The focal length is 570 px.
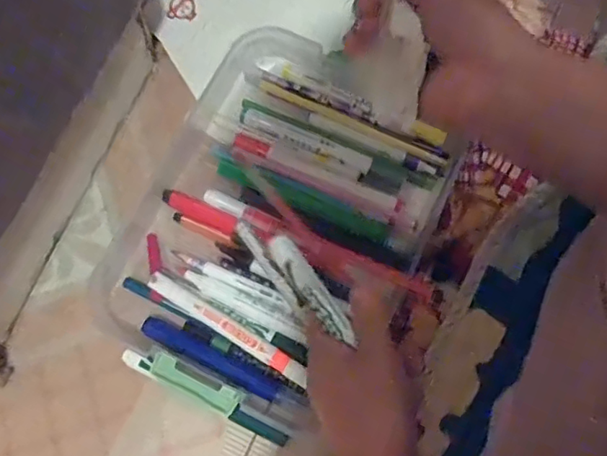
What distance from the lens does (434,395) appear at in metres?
0.39

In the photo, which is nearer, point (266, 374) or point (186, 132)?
point (266, 374)

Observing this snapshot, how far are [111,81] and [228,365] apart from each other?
0.27 m

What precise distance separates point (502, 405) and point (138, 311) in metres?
0.28

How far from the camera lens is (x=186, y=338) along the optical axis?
1.444 feet

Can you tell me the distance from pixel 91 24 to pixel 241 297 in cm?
28.1

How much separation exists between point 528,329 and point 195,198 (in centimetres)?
27.3

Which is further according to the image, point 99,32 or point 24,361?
point 99,32

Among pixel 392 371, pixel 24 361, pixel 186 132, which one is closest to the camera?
pixel 392 371

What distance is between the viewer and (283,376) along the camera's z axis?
1.393 ft

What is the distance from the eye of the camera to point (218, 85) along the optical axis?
50.2cm

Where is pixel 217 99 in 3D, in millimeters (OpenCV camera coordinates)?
(-76, -113, 500)

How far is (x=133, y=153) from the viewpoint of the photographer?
49.6 cm

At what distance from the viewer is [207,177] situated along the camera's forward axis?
47.7cm

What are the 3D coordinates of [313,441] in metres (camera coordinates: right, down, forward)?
(0.008, 0.155, 0.413)

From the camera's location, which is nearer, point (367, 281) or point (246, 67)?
point (367, 281)

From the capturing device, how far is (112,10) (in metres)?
0.51

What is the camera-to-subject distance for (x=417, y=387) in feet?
1.28

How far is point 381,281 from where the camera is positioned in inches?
16.36

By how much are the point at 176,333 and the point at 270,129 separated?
186 mm

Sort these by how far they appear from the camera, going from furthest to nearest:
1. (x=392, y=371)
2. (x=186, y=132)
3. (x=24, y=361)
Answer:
(x=186, y=132), (x=24, y=361), (x=392, y=371)

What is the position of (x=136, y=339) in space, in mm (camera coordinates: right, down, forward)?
(-130, 87, 443)

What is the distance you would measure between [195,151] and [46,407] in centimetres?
23.6
